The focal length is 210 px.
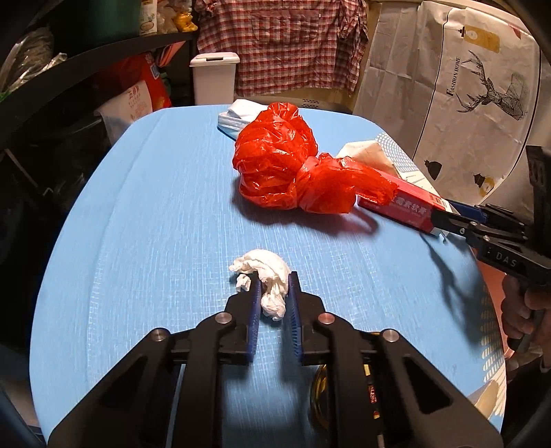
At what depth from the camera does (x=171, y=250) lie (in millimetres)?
143

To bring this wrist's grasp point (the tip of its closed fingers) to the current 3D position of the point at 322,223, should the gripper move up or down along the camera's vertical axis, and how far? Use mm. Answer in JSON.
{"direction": "up", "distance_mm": 36}

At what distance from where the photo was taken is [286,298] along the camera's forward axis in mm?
123

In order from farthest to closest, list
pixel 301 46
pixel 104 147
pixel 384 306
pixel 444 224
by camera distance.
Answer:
pixel 301 46, pixel 104 147, pixel 444 224, pixel 384 306

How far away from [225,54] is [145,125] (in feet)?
2.155

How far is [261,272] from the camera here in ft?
0.398

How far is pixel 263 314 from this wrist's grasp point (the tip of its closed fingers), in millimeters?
24

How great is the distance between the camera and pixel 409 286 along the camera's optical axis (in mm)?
149

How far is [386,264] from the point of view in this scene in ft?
0.526

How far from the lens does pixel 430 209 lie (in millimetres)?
175

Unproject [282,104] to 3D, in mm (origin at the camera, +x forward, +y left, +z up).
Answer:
(159, -5, 102)

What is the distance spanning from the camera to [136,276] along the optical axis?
0.410ft

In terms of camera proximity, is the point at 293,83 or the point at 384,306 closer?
the point at 384,306

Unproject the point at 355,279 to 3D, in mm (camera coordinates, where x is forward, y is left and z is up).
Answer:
(149, -60, -41)

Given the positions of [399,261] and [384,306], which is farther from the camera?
[399,261]

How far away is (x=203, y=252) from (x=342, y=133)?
0.902ft

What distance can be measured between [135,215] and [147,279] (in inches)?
2.55

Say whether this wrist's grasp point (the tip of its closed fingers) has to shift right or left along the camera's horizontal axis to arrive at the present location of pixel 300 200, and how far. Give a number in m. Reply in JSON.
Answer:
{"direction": "right", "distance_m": 0.019}

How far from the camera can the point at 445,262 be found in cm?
16.8

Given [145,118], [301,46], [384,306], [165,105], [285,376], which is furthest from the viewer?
[301,46]

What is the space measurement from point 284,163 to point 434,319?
181mm

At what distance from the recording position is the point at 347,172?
142mm

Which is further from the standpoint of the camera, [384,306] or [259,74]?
[259,74]

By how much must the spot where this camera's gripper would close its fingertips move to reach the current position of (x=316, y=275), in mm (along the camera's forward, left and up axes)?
(17, -30, -2)

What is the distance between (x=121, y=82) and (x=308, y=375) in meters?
0.666

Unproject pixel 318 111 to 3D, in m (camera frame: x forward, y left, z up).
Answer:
(0.345, -0.078, 0.208)

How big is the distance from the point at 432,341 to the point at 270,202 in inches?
6.98
